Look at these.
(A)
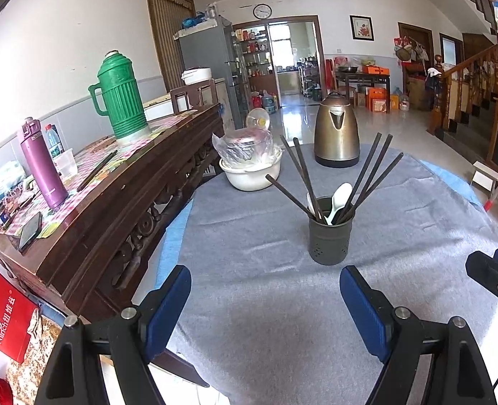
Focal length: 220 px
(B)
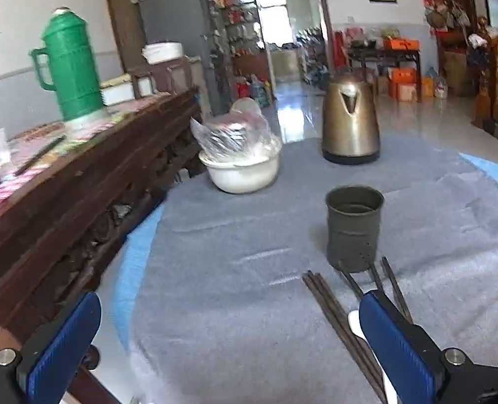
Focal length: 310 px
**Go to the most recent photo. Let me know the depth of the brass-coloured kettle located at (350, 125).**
730mm

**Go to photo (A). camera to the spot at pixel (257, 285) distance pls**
361mm

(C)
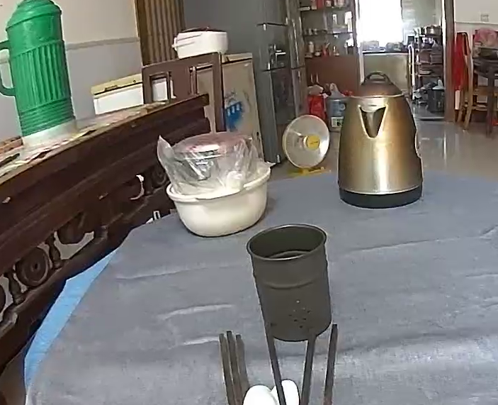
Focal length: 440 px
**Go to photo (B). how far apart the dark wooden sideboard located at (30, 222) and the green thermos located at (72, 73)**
497mm

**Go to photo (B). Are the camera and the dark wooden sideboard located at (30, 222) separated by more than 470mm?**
No

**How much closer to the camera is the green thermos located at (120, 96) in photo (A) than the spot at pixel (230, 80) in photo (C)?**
1970mm

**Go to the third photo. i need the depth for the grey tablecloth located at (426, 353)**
369mm

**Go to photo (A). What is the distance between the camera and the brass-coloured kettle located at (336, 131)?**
585mm

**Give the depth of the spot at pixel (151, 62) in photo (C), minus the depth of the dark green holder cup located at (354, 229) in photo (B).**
2375mm

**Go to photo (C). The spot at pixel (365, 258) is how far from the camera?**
566mm

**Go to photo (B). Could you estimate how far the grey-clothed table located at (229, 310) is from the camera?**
396mm

